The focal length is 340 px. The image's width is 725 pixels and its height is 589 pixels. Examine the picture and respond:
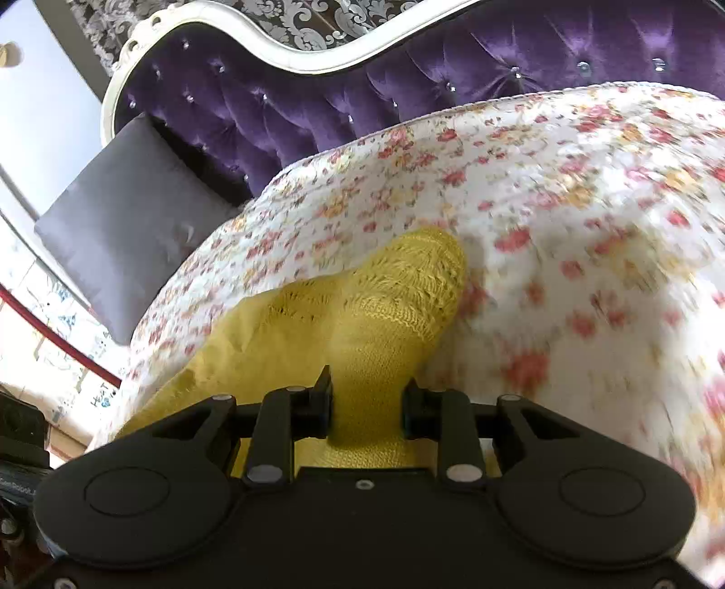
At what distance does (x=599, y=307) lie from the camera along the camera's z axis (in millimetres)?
141

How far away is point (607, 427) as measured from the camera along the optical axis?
0.350ft

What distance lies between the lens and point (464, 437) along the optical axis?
6.8 centimetres

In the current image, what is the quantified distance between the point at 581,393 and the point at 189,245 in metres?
0.646

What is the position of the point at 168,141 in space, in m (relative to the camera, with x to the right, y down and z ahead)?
(-0.444, -0.350, 0.606)

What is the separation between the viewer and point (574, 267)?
165mm

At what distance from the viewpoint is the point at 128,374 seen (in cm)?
30.8

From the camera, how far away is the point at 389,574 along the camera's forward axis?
35 mm

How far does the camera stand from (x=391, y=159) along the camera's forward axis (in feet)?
1.275

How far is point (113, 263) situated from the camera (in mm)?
505

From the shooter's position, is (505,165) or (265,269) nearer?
(505,165)

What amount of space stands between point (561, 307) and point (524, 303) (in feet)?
0.071

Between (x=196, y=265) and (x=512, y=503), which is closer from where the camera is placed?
(x=512, y=503)

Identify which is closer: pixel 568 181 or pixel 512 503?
pixel 512 503

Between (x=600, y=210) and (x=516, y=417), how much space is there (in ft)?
0.578

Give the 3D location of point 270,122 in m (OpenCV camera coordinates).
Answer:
(-0.187, -0.340, 0.578)

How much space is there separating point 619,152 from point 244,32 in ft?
2.155

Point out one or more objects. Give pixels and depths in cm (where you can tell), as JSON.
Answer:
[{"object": "purple tufted headboard", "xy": [408, 82], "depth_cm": 40.6}, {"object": "grey cushion", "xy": [123, 218], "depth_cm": 51.1}, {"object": "yellow garment", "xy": [385, 295]}, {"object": "bedspread", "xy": [567, 204], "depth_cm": 19.8}]
